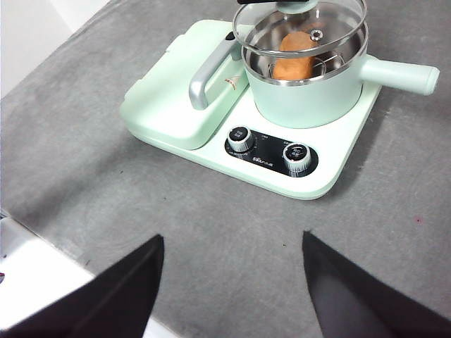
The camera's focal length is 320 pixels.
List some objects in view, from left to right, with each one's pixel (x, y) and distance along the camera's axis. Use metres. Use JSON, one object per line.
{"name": "orange food item", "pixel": [299, 68], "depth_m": 0.395}
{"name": "mint green pot", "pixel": [317, 101], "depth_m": 0.389}

